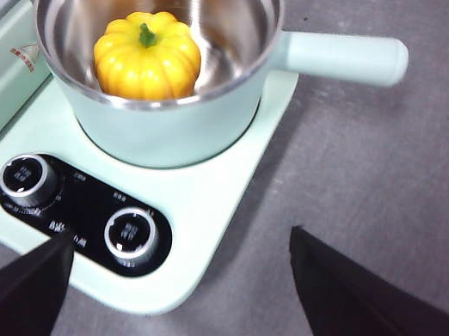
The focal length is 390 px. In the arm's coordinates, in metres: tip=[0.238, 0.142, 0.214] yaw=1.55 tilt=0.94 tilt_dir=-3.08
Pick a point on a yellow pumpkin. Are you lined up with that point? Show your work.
Yellow pumpkin: pixel (146, 56)
Where the gripper would land, going straight down: (205, 328)
Offset right in the picture: about -0.032 m
Offset up in the picture: about 0.156 m
Picture right, in the arm's axes = (cos(yaw), sin(yaw)) = (cos(1.55), sin(1.55)) = (0.021, 1.000)
Picture up, in the arm's axes = (-sin(yaw), cos(yaw)) = (-1.000, 0.021)
Move = offset right * picture right + offset up * picture up = -0.032 * (0.021, 1.000) + 0.156 * (-1.000, 0.021) = (-0.157, -0.029) m
Target = tip + move = (0.238, 0.142) + (-0.157, -0.029) = (0.081, 0.113) m
Distance to move = sqrt((-0.157)^2 + (-0.029)^2) = 0.160 m
Lined up (within 0.02 m)? 0.160 >= 0.02, so no
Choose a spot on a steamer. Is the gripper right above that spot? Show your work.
Steamer: pixel (157, 127)
Where the gripper would land, going straight down: (205, 328)
Offset right in the picture: about -0.021 m
Offset up in the picture: about 0.093 m
Picture right, in the arm's axes = (cos(yaw), sin(yaw)) = (cos(1.55), sin(1.55)) = (0.021, 1.000)
Picture up, in the arm's axes = (-sin(yaw), cos(yaw)) = (-1.000, 0.021)
Move = offset right * picture right + offset up * picture up = -0.021 * (0.021, 1.000) + 0.093 * (-1.000, 0.021) = (-0.093, -0.019) m
Target = tip + move = (0.238, 0.142) + (-0.093, -0.019) = (0.145, 0.123) m
Distance to move = sqrt((-0.093)^2 + (-0.019)^2) = 0.095 m
Lined up (within 0.02 m)? 0.095 >= 0.02, so no
